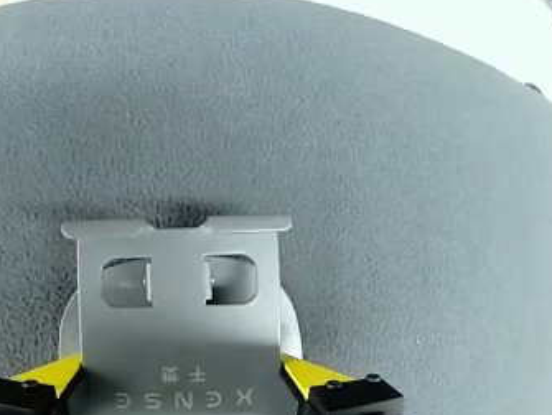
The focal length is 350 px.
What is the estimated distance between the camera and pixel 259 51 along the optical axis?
130 mm

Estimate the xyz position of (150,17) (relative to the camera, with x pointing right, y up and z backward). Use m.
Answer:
(-0.046, 0.080, -0.121)

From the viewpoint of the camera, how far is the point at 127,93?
0.371 ft

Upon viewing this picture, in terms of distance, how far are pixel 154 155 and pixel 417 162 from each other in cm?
10.7

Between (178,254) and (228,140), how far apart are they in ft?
0.15

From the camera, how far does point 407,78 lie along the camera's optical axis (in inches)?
5.86

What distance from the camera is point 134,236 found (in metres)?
0.09

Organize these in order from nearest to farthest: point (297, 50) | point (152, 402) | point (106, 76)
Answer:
1. point (152, 402)
2. point (106, 76)
3. point (297, 50)

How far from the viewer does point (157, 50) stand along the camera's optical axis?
0.12m

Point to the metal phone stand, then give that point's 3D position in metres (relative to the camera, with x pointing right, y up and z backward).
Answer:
(180,321), at (-0.026, -0.032, -0.091)

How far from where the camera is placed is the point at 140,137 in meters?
0.11

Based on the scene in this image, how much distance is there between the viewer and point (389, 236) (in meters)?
0.13

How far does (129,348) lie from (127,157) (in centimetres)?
6.3

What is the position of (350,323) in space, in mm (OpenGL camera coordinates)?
(29, -41, -121)

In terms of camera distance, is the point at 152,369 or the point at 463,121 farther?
the point at 463,121

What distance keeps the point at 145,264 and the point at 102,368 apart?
33 millimetres

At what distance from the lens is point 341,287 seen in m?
0.12

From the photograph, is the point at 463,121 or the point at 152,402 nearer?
the point at 152,402
